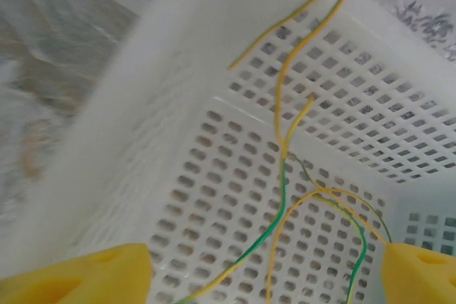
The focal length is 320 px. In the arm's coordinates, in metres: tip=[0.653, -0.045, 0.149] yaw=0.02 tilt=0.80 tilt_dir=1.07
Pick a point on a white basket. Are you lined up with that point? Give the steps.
White basket: pixel (145, 102)
Spot straight below the gripper: (180, 236)
Error right in the picture: about -0.036 m
Error up in the picture: about 0.049 m
Picture right, in the arm's axes = (cos(yaw), sin(yaw)) = (cos(0.02), sin(0.02)) = (1.000, 0.020)
Picture up, in the arm's axes = (-sin(yaw), cos(yaw)) = (-0.020, 1.000)
Move = error right * picture right + error up * picture up = -0.036 * (1.000, 0.020) + 0.049 * (-0.020, 1.000) = (-0.037, 0.048) m
New position = tip + move = (0.653, -0.045) + (-0.037, 0.048) = (0.616, 0.003) m
Length of the move = sqrt((-0.037)^2 + 0.048^2) = 0.061 m
Lined up (within 0.02 m)? 0.061 >= 0.02, so no
